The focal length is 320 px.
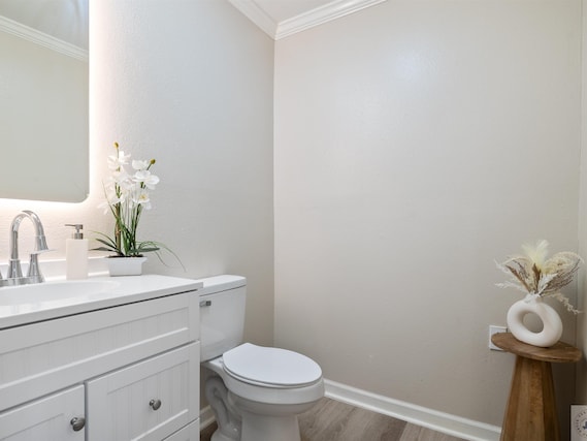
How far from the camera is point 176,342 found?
1004 millimetres

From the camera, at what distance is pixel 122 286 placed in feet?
3.35

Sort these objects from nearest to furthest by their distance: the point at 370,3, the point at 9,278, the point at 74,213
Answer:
1. the point at 9,278
2. the point at 74,213
3. the point at 370,3

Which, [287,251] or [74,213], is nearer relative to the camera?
[74,213]

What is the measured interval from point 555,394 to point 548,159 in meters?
1.06

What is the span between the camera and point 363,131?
6.39 feet

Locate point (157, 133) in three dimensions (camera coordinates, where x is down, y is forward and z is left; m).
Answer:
(-0.40, 1.48, 0.64)

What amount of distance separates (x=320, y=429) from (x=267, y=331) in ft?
2.20

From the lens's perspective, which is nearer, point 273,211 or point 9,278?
point 9,278

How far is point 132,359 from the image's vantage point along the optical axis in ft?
2.86

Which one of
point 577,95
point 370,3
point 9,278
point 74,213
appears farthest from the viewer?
point 370,3

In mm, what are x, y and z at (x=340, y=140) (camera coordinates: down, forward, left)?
(-493, 2016, -292)

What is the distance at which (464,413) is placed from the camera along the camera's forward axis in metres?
1.69

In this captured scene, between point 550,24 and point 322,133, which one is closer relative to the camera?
point 550,24

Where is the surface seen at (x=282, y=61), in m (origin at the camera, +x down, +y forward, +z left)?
(-1.10, 2.24, 0.08)

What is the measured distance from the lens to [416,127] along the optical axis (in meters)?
1.80

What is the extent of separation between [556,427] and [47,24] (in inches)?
95.9

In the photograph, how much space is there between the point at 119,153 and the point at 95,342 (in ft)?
2.64

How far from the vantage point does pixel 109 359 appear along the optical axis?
81 centimetres

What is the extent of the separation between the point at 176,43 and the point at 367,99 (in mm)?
1091

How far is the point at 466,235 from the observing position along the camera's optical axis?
1687mm

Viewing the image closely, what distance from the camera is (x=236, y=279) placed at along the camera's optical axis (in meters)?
1.63

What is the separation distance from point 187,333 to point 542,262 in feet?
4.62
